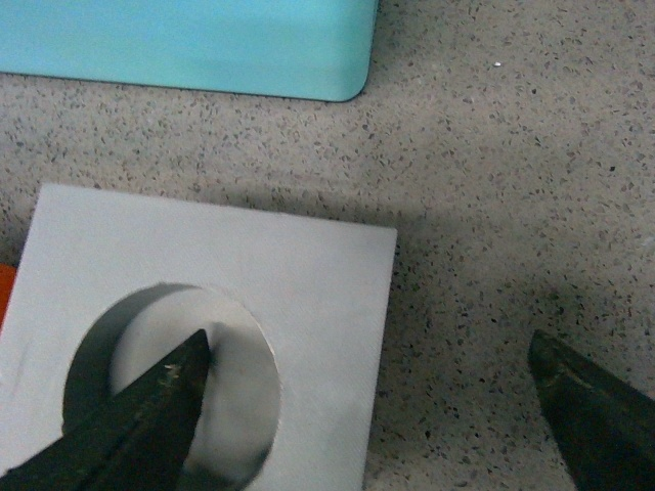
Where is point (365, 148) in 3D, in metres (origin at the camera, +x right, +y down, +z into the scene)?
(0.016, -0.044, 0.176)

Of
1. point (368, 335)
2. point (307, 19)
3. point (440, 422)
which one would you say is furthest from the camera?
point (440, 422)

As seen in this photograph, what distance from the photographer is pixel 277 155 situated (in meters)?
0.180

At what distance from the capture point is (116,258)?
98 millimetres

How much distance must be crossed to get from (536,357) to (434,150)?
0.101m

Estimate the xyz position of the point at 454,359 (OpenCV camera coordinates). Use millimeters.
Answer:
(49, 43, 158)

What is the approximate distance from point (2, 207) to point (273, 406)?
0.179 meters

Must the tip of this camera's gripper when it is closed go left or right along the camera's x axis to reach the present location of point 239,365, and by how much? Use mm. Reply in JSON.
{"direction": "left", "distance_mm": 29}

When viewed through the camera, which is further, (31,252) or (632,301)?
(632,301)

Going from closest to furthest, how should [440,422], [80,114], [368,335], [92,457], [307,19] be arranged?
[92,457] < [368,335] < [307,19] < [440,422] < [80,114]

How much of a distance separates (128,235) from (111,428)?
4.8 centimetres

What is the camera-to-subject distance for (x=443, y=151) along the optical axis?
172 millimetres

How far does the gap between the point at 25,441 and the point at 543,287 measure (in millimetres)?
170

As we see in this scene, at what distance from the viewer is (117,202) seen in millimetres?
101

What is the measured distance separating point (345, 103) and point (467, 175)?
61 millimetres

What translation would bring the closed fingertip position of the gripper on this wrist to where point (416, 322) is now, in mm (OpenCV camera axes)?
(27, 6, 61)

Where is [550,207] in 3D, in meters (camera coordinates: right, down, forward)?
(0.090, -0.018, 0.164)

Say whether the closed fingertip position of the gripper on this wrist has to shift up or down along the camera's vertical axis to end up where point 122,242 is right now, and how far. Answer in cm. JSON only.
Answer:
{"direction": "up", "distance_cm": 2.4}

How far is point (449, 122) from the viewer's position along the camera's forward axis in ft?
0.571

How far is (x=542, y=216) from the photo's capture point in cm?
16.4

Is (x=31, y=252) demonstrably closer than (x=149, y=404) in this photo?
No

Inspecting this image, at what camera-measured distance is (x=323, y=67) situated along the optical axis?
0.149 meters

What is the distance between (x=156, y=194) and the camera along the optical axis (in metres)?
0.183

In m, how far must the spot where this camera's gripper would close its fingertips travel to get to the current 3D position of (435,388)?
0.073

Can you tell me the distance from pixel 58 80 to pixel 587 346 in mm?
264

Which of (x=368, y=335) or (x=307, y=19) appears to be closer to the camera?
(x=368, y=335)

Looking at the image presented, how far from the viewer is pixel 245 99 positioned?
18.6cm
